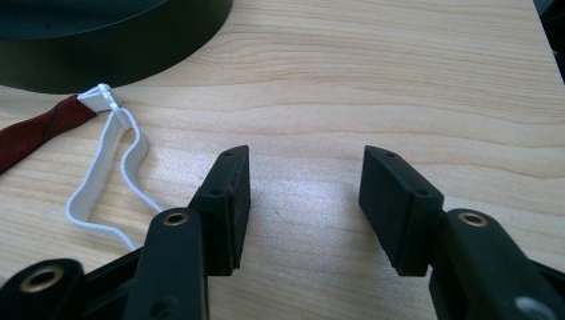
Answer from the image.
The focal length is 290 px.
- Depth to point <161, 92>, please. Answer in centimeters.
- 13.7 centimeters
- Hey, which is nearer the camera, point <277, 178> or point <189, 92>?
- Point <277, 178>
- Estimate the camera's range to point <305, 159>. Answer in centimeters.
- 11.9 centimeters
